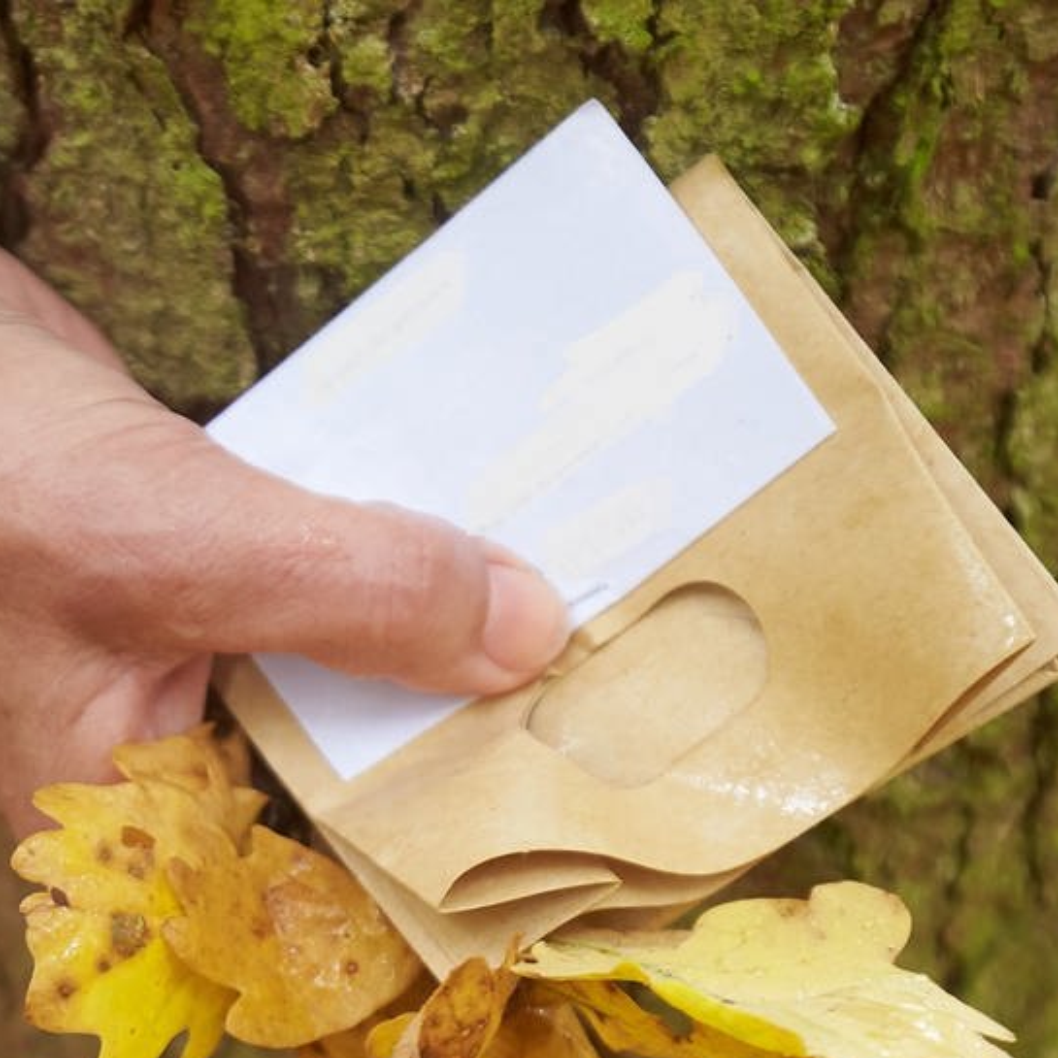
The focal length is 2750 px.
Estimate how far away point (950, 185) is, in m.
0.585
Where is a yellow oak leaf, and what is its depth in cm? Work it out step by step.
Position in the image: (802, 987)
Endpoints: (538, 946), (1008, 1035)
Size in pixels = √((1008 - 538)² + (1035 - 946)²) = 478 px
True size ≈ 9.3 cm
Distance from the camera = focal length · true size / size in pixels = 2750 · 9.3 / 478 = 53.5 cm
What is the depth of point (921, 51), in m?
0.568
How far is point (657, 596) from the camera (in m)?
0.581
